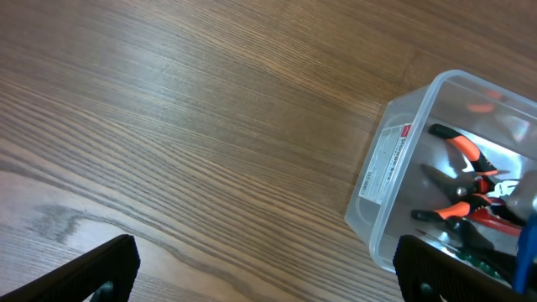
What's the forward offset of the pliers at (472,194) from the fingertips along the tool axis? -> 200 mm
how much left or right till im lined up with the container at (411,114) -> Right by 127 mm
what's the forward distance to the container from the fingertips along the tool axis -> 161 mm
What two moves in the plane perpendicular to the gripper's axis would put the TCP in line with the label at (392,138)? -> Right by 122 mm; down by 34 mm
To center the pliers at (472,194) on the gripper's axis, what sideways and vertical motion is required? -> Right by 247 mm; down by 117 mm
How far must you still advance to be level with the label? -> 175 mm
